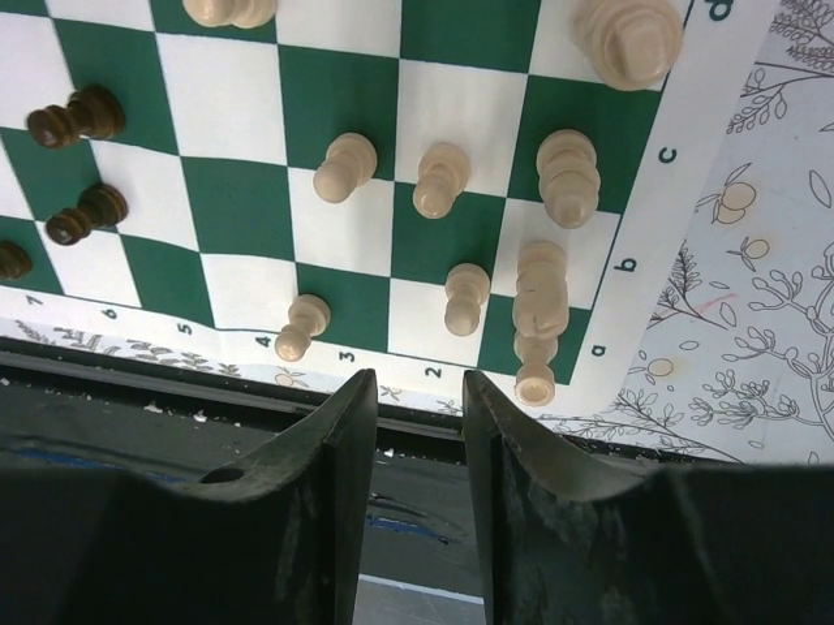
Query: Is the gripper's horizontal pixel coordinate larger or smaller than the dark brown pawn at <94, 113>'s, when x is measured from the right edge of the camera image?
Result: smaller
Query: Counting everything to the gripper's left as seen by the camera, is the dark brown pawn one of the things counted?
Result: yes
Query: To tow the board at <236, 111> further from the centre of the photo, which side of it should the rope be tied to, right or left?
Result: left
